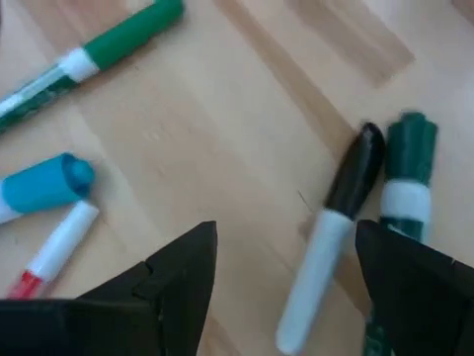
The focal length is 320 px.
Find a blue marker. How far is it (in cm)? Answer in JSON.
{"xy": [51, 184], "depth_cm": 11.4}
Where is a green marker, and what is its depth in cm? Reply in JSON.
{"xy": [91, 58], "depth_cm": 13.2}
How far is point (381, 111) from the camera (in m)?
0.133
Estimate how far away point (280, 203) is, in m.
0.126
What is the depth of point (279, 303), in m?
0.118
